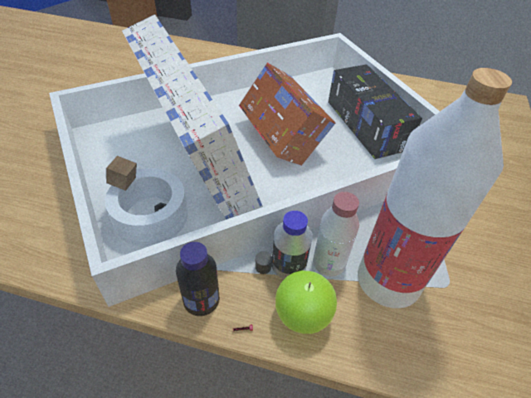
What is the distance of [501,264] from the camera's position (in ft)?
1.894

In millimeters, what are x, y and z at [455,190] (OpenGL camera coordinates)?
(170, 8, -359)

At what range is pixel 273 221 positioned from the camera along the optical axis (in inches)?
21.51

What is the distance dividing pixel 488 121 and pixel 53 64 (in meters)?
0.897

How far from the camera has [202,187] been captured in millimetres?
654

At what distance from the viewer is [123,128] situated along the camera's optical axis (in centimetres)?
74.9

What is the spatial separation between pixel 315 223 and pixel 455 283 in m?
0.210

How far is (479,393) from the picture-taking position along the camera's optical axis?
45.8 cm

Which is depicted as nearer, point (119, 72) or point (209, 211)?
point (209, 211)

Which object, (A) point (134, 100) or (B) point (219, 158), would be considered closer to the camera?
(B) point (219, 158)

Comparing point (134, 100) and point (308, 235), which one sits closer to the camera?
point (308, 235)

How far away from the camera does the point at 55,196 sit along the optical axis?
63.3cm

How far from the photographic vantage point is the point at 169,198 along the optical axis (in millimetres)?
623

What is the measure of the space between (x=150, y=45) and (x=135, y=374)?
905mm

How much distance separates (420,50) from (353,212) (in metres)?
2.310

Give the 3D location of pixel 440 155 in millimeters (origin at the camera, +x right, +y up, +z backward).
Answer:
(154, 38, -353)

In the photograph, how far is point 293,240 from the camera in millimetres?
491
